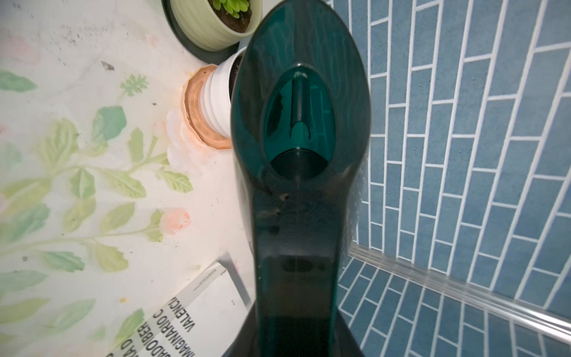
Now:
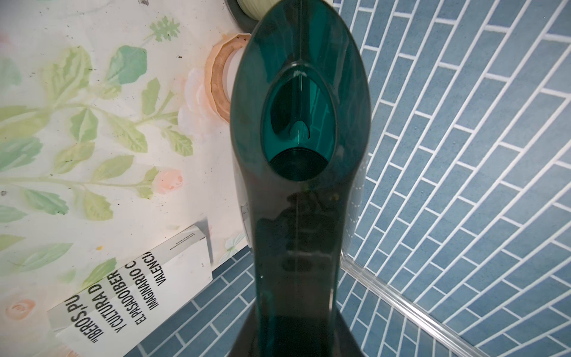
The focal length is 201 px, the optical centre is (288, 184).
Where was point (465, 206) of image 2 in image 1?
[527, 146]
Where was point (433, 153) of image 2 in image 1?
[453, 101]
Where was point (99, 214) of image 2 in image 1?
[115, 265]
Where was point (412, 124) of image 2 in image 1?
[415, 82]
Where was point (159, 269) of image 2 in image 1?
[183, 312]
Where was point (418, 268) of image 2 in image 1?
[500, 248]
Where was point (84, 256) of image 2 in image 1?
[110, 310]
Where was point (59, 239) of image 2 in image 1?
[82, 296]
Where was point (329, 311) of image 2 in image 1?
on the gripper
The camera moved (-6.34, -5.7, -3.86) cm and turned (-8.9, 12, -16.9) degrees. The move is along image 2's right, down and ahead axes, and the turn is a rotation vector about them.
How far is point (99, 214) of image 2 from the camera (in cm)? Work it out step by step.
Match in image 1: (115, 265)
Lens distortion: small
With the camera's turn undone = (115, 265) rotated by (8.9, -12, 16.9) degrees = (16, 176)
Shift in x = 16 − 99 = -83 px
Pixels from centre = 16 − 288 = -272 px
Depth = (focal length × move right − pixels from centre × move ahead) / shift = (201 × (-6.34) − (-272) × (-3.86)) / (-83) = (-1274.34 − 1049.92) / (-83) = -2324.26 / (-83) = 28.0 cm
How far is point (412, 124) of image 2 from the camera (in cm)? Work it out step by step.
Match in image 1: (415, 82)
Lens distortion: small, but non-square pixels can throw off triangulation
Depth by eye ≈ 47.0 cm
